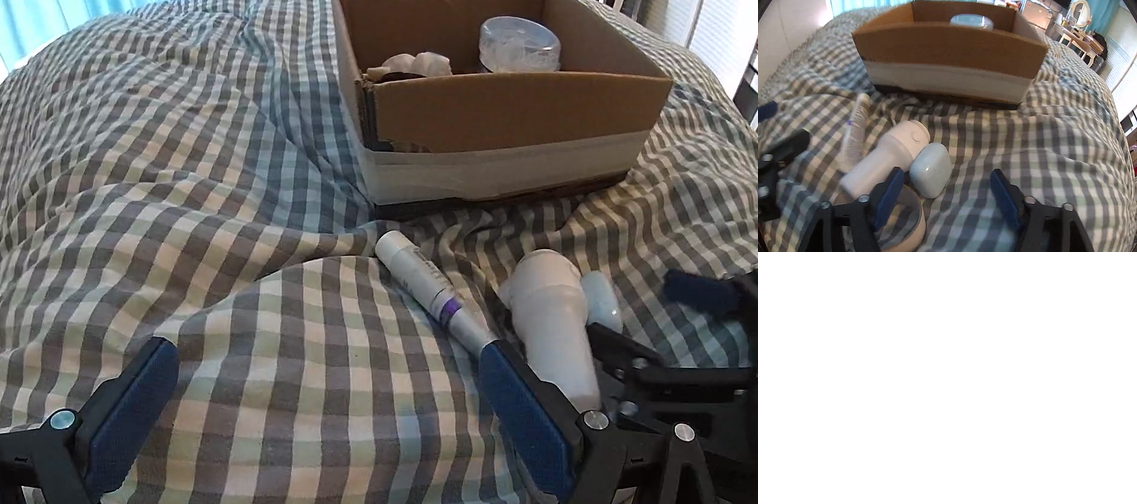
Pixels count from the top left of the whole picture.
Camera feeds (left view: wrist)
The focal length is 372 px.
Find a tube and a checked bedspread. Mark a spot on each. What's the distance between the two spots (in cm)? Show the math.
Tube: at (418, 285), depth ≈ 18.2 cm
Checked bedspread: at (132, 186), depth ≈ 18.2 cm
Gap in the image plane ≈ 16.1 cm
Depth gap = 18.2 - 18.2 = 0.0 cm
Distance = √(gap in the image plane² + depth gap²) = √(16.1² + 0.0²) = 16.1 cm
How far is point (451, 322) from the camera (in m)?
0.166
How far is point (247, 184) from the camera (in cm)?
23.5
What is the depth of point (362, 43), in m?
0.314
